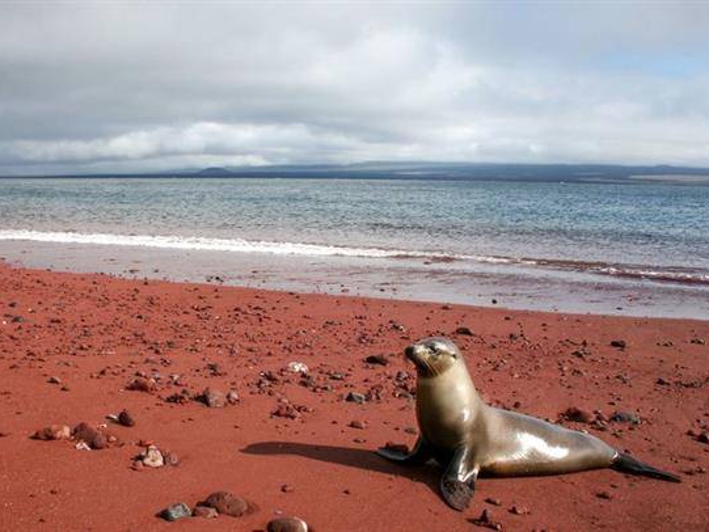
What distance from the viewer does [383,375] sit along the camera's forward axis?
10219 mm

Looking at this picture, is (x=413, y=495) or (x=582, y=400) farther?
(x=582, y=400)

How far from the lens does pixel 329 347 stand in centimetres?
1172

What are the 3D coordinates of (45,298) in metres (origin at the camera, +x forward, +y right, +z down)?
(14.49, -6.31, 0.65)

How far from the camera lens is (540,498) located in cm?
652

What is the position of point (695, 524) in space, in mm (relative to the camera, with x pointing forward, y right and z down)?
(6257, 2922, 2221)

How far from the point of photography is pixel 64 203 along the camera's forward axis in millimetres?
66694

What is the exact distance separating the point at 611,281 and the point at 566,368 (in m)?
11.9

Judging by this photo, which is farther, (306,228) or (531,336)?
(306,228)

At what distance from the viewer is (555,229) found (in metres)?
41.1

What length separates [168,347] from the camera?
10.9m

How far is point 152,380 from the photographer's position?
889 centimetres

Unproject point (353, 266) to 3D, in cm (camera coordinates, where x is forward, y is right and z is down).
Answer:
(2395, -5, 2)

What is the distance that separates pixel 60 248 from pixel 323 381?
2196 cm

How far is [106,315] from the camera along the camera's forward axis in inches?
519

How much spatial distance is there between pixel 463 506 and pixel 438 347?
1.41 m

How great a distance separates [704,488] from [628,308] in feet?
36.2

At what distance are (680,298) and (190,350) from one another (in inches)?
555

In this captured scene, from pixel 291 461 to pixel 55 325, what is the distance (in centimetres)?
672

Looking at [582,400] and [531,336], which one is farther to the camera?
[531,336]

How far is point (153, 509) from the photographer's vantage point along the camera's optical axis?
18.3 feet

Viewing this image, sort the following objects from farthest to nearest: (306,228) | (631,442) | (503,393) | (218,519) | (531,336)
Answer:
1. (306,228)
2. (531,336)
3. (503,393)
4. (631,442)
5. (218,519)

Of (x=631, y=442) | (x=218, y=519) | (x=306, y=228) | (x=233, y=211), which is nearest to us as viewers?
(x=218, y=519)
